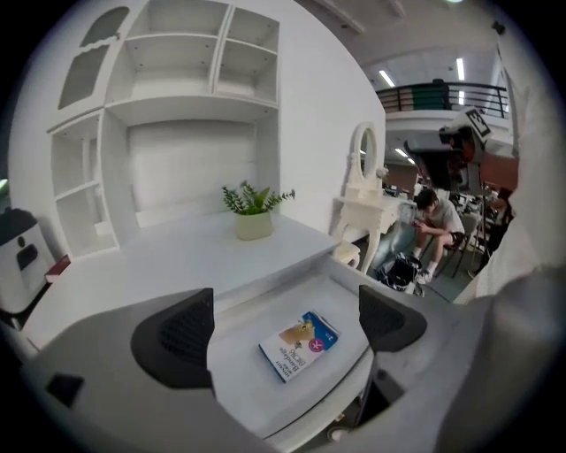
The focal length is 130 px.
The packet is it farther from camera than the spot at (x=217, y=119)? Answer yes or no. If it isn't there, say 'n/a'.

No

